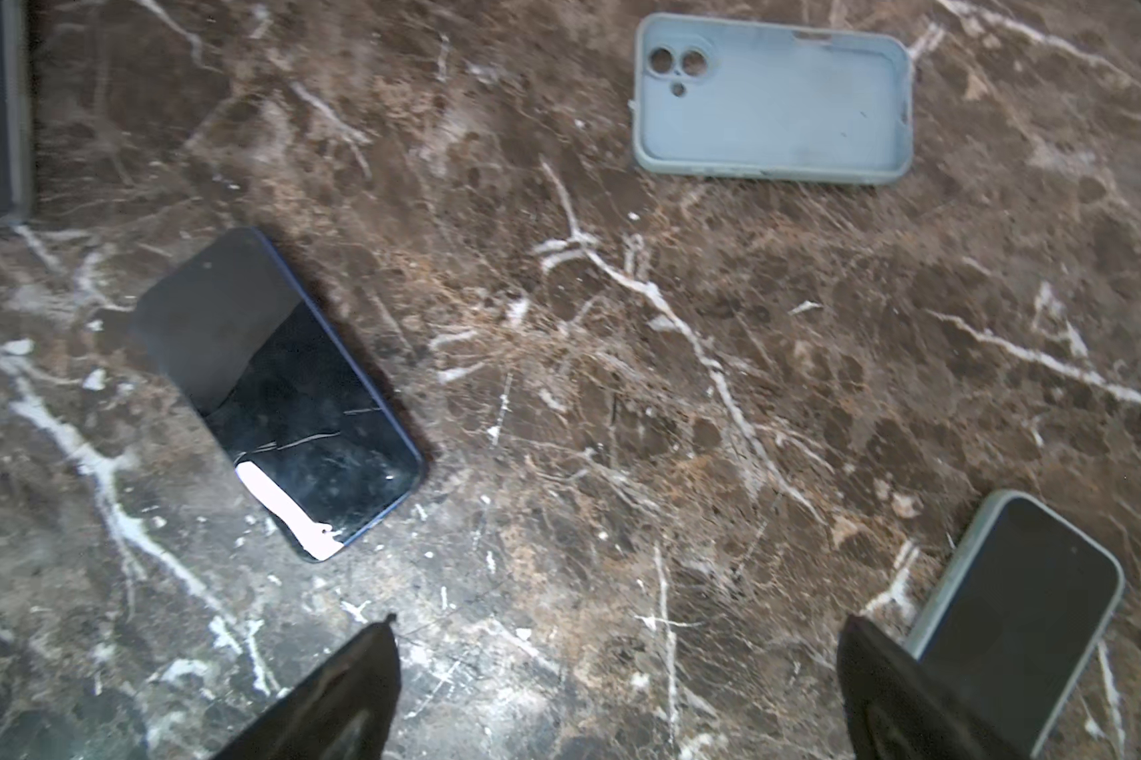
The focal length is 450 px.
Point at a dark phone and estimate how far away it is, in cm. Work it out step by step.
Pixel: (275, 393)
Edge pixels: (179, 266), (376, 522)
Size in the image = sqrt((376 - 179)**2 + (522 - 266)**2) = 323 px
Physical size ~ 14.9 cm
Depth = focal length * physical size / size in the image = 450 * 14.9 / 323 = 20.8 cm
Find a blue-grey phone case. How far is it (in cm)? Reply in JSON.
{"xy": [773, 99], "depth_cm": 24.3}
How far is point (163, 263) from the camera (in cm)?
22.3
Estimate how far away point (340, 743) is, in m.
0.077
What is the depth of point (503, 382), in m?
0.227
